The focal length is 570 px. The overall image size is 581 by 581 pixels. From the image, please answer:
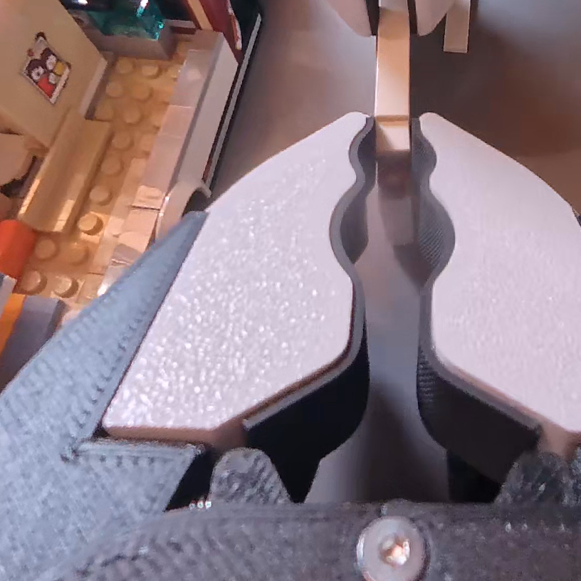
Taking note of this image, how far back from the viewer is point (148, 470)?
0.227ft

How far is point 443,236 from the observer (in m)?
0.094

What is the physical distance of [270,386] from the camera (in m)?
0.074

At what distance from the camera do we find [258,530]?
0.059 m

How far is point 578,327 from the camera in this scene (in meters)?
0.073

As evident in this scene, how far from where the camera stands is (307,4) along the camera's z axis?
189 millimetres

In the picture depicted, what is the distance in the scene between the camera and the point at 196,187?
15.9 centimetres
